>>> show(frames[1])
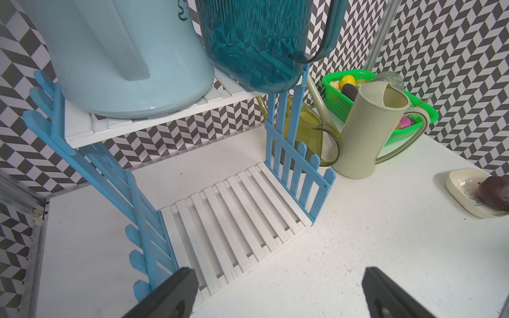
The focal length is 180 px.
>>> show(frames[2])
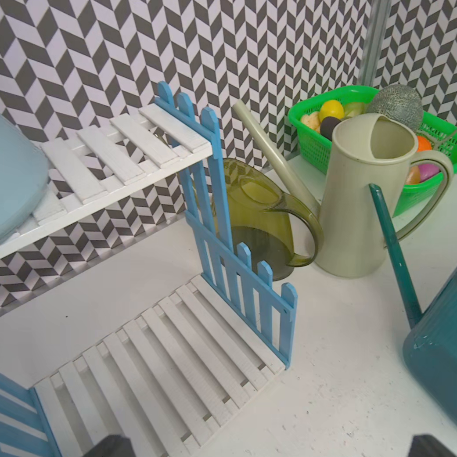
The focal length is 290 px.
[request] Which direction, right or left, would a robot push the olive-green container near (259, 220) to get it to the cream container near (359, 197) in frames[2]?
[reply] right
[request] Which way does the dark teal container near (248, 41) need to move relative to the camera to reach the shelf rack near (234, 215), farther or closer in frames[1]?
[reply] farther
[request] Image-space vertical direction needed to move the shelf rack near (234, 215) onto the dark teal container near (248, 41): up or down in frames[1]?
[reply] up
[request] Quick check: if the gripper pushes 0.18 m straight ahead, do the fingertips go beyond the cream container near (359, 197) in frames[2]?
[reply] No.
